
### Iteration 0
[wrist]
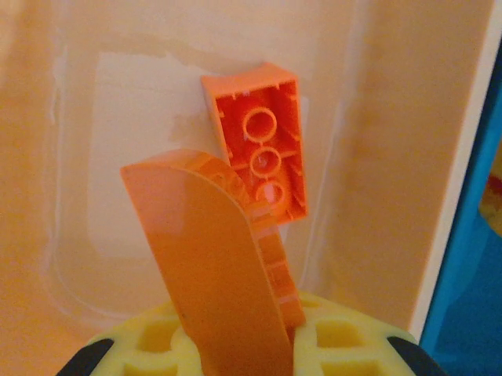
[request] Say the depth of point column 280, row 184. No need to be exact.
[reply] 128 millimetres
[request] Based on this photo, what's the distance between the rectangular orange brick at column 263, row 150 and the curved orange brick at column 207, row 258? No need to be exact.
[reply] 66 millimetres

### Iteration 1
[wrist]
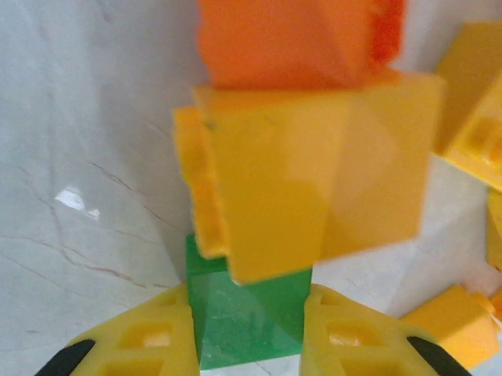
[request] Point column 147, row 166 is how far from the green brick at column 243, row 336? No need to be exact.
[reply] 52 millimetres

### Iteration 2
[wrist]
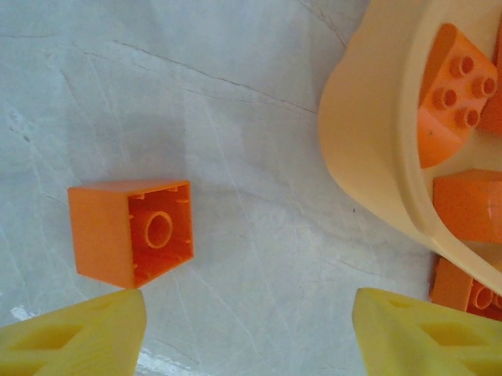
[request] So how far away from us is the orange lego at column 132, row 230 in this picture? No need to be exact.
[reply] 104 millimetres
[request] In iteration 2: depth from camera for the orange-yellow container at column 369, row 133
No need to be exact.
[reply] 94 millimetres
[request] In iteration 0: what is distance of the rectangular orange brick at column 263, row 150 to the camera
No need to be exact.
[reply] 117 millimetres
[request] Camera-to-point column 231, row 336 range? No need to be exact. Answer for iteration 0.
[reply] 64 millimetres
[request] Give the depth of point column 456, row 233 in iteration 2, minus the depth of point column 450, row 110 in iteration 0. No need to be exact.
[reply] 58 millimetres
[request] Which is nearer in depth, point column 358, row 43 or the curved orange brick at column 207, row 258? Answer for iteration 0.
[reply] The curved orange brick at column 207, row 258
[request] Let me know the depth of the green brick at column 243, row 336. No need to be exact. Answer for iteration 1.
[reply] 83 millimetres
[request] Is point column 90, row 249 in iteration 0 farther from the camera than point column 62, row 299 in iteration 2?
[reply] Yes
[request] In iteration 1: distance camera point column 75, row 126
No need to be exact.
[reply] 68 millimetres
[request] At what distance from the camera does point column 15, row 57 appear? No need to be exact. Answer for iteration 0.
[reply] 117 millimetres
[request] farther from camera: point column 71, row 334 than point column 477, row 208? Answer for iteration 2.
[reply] No
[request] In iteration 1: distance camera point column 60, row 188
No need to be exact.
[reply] 73 millimetres
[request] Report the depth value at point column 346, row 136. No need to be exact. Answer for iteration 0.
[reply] 149 millimetres
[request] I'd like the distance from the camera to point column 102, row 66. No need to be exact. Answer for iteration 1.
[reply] 64 millimetres
